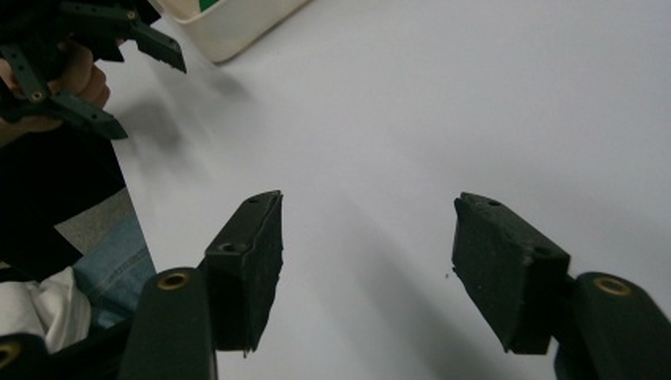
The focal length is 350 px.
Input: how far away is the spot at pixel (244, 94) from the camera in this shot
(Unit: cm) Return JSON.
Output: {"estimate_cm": 29.7}
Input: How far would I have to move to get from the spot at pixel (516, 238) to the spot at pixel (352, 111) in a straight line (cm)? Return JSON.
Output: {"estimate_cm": 17.1}
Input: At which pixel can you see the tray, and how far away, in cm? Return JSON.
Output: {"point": [230, 35], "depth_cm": 32.1}
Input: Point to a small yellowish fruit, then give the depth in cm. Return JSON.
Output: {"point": null, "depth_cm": null}
